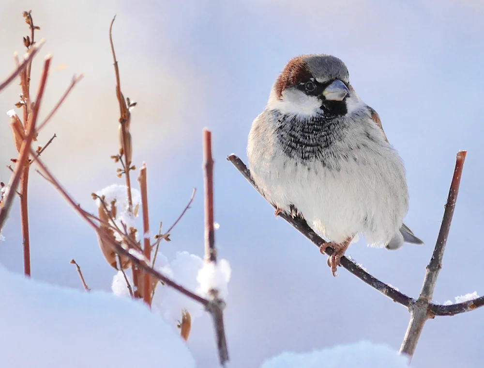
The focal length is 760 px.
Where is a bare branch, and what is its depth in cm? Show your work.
Position in the image: (433, 267)
Edges: (408, 354), (465, 152)
Apparent size = sqrt((465 - 408)^2 + (354 - 152)^2) = 210 px
True size ≈ 9.6 cm
Distance = focal length * true size / apparent size = 760 * 9.6 / 210 = 34.7 cm
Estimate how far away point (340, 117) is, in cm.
46.9
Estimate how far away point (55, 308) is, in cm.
22.1
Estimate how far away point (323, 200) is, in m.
0.461
